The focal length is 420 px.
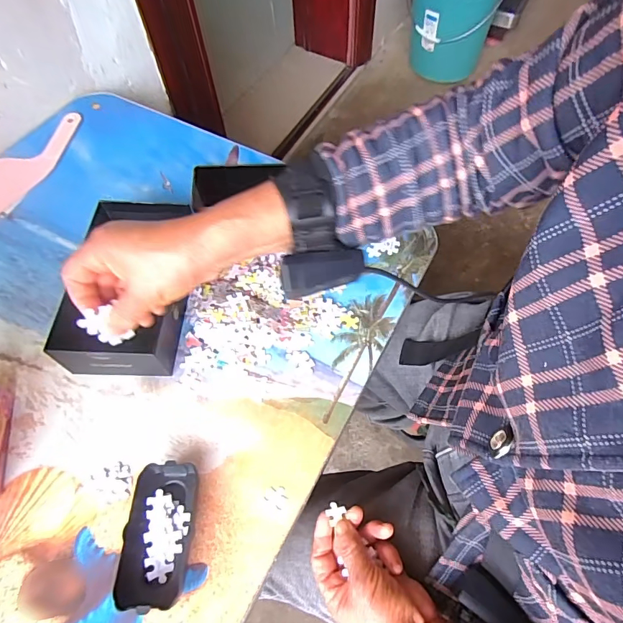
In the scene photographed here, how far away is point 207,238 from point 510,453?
0.258 m

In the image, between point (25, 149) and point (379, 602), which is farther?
point (25, 149)

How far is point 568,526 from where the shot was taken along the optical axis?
0.200 m

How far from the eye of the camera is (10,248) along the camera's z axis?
0.532 m

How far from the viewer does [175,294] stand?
1.102ft

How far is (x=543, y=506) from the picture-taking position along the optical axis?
0.714ft

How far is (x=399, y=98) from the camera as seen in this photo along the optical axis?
1470 millimetres

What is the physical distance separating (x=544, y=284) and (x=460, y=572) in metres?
0.273

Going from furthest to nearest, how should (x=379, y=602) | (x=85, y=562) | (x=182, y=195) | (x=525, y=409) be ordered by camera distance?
(x=182, y=195) → (x=85, y=562) → (x=379, y=602) → (x=525, y=409)

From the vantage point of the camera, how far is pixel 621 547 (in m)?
0.176

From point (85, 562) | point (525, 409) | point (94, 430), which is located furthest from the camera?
point (94, 430)

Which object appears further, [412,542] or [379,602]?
[412,542]

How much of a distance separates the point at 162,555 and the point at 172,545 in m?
0.011

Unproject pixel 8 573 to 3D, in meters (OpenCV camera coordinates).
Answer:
(-0.245, 0.215, 0.350)

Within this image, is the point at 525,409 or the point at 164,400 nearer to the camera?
the point at 525,409

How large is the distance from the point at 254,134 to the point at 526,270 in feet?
4.620

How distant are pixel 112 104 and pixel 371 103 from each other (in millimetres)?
1021

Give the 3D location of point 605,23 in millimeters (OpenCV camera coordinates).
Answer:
(156, -151, 221)

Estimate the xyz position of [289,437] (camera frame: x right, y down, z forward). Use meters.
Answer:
(-0.020, 0.124, 0.403)

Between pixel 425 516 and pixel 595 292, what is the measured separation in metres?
0.293

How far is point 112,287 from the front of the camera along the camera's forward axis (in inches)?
14.64

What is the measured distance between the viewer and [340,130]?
1.436 metres

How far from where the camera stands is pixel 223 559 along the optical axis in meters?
0.351
